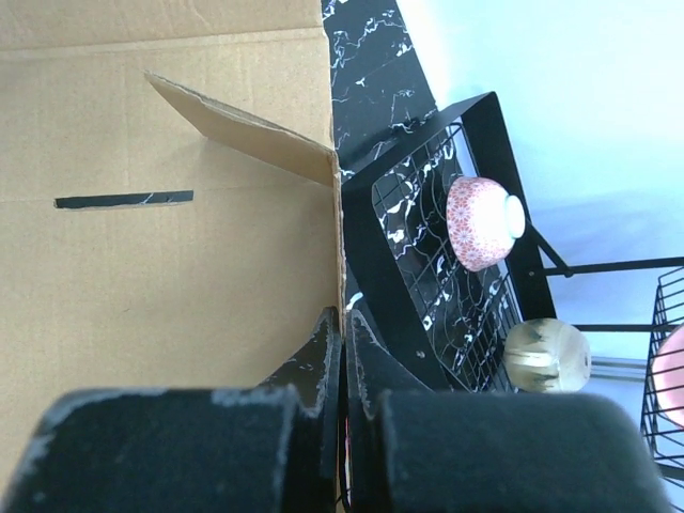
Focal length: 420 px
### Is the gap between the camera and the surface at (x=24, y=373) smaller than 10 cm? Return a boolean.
false

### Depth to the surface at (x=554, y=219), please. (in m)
0.577 m

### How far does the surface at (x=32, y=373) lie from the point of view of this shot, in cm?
15.9 cm

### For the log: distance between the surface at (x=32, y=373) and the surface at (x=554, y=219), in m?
0.593 m

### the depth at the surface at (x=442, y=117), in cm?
43.9 cm

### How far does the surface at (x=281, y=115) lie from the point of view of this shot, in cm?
16.8 cm

